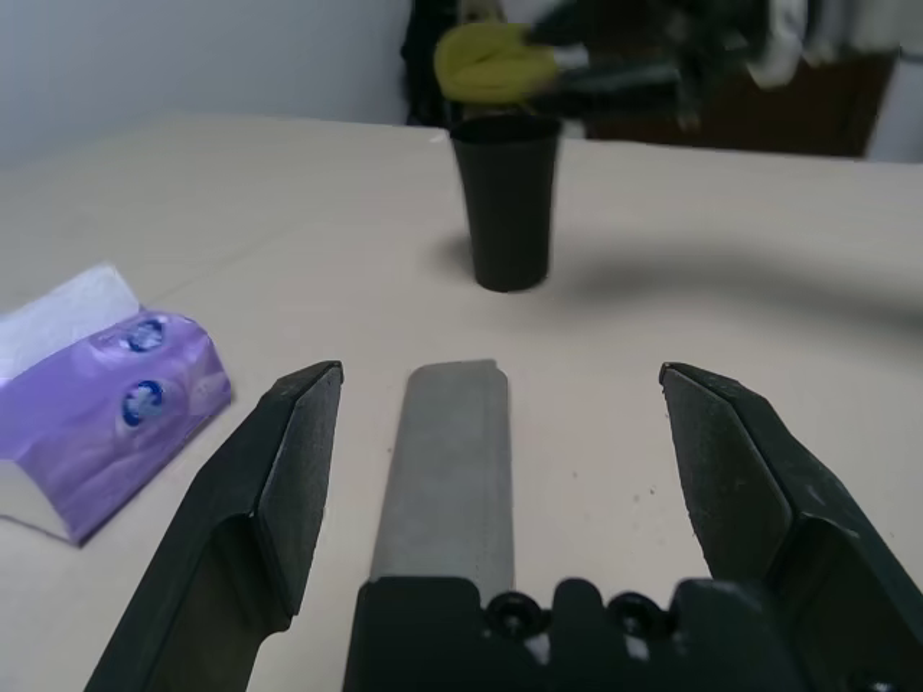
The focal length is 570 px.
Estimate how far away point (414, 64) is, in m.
2.180
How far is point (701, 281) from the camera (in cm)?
42.3
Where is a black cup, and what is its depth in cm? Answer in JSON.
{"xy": [505, 201], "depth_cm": 38.6}
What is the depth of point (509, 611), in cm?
6.0
